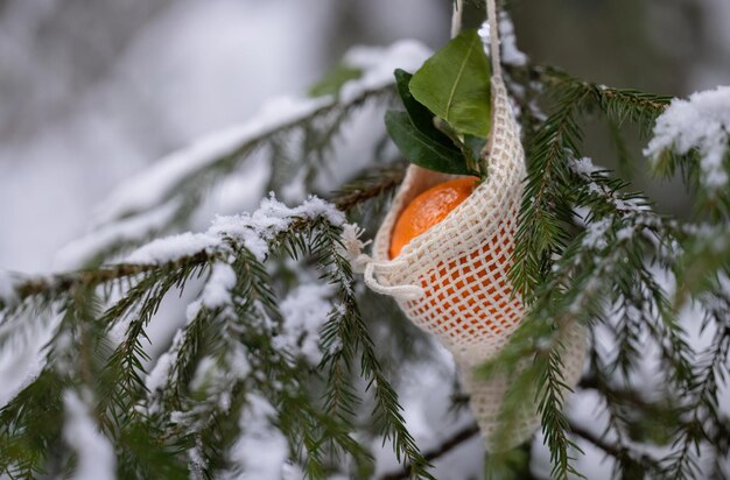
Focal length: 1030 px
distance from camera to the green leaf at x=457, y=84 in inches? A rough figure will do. about 18 in
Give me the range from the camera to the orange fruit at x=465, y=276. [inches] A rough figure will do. about 18 in
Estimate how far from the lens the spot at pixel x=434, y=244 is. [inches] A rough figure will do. about 17 in
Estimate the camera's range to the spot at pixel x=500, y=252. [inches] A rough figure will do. about 18 in
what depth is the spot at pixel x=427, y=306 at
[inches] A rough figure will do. about 18 in
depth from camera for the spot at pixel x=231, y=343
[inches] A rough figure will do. about 15 in
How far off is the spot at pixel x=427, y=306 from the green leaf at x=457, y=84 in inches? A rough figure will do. about 4 in
